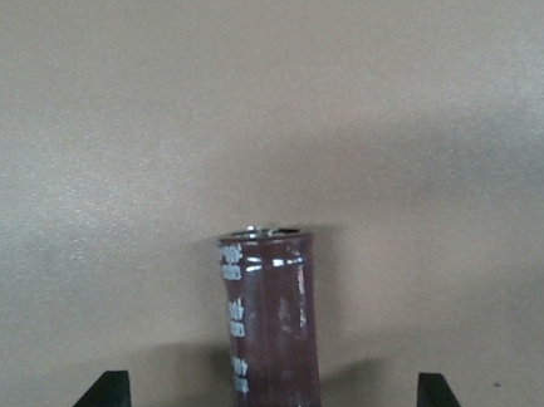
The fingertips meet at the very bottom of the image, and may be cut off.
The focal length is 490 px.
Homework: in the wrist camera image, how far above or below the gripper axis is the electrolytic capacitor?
Nudge it 2.9 centimetres up.

